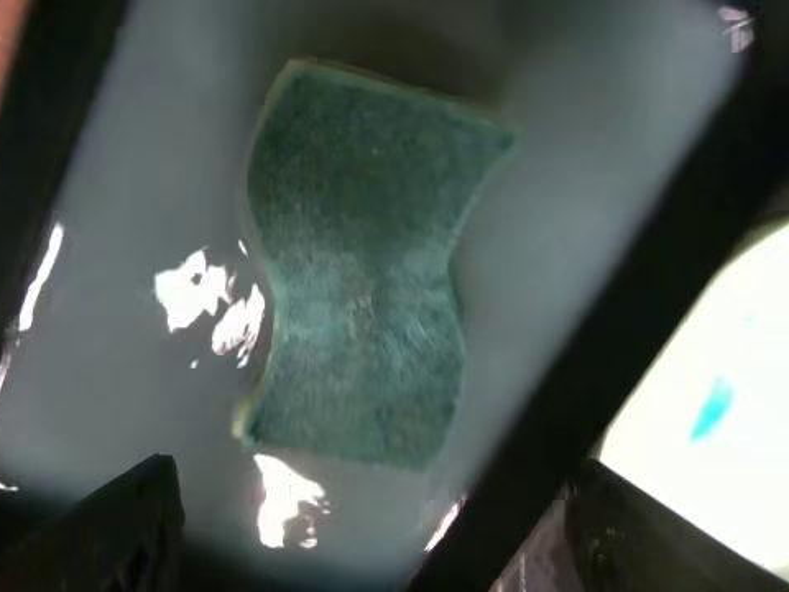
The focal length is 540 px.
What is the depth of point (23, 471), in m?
0.19
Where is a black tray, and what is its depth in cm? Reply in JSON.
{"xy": [671, 115], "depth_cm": 17.4}
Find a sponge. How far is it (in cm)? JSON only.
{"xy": [375, 153], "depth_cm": 14.6}
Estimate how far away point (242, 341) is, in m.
0.18
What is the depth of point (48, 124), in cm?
15.5
